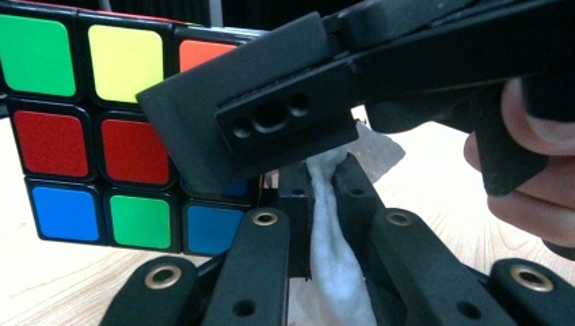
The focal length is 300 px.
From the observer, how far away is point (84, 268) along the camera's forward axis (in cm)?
18.8

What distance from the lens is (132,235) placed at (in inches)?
4.83

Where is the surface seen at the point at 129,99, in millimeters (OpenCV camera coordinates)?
(-54, -22, 100)

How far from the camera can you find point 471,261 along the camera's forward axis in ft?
0.686

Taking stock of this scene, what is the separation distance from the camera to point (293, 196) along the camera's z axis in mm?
81

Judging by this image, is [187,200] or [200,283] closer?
[200,283]

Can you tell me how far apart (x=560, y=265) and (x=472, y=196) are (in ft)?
0.249

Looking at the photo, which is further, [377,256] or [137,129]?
[137,129]

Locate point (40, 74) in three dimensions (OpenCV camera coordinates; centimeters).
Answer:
(-8.2, -2.9, 9.6)

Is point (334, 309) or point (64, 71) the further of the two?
point (64, 71)

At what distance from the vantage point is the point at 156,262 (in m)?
0.061

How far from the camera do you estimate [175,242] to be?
0.124 metres

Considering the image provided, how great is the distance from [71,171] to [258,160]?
79 millimetres

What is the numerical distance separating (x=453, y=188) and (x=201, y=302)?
0.900 ft

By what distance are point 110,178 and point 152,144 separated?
0.077 ft

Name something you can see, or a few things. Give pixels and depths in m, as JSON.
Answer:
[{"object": "white wipe", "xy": [335, 258], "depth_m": 0.078}]

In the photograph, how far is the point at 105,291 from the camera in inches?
6.98

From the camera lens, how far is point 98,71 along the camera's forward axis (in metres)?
0.096
